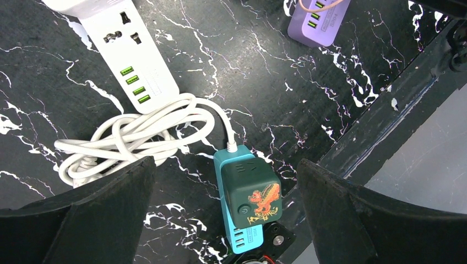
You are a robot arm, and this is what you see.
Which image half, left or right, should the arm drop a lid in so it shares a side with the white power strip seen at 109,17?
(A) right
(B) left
(B) left
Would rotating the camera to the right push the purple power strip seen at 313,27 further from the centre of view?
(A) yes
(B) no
(B) no
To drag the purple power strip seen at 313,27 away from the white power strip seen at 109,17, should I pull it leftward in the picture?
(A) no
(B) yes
(A) no
